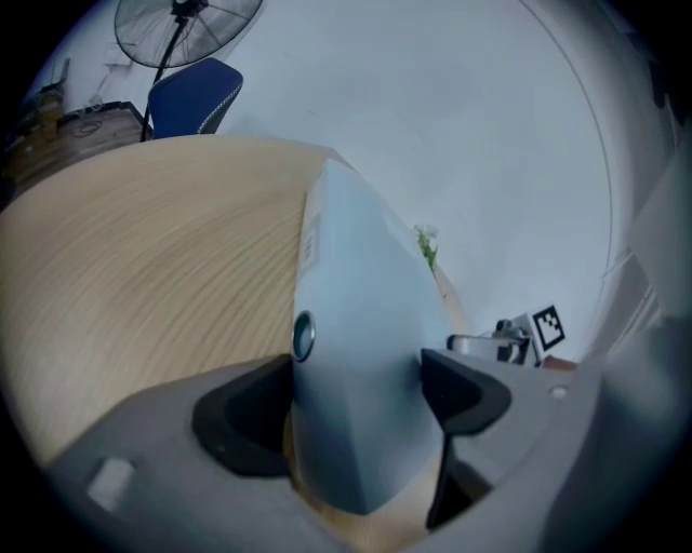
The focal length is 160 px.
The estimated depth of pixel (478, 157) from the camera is 47.2cm.
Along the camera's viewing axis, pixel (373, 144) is 53.9cm out.
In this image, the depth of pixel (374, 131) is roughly 50.8cm.
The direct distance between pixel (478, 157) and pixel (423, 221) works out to 37.1cm.
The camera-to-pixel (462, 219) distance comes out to 64.5cm.
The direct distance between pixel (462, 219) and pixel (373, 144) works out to 50.7cm.
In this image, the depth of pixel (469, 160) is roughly 49.0cm.
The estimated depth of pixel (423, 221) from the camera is 69.5cm.
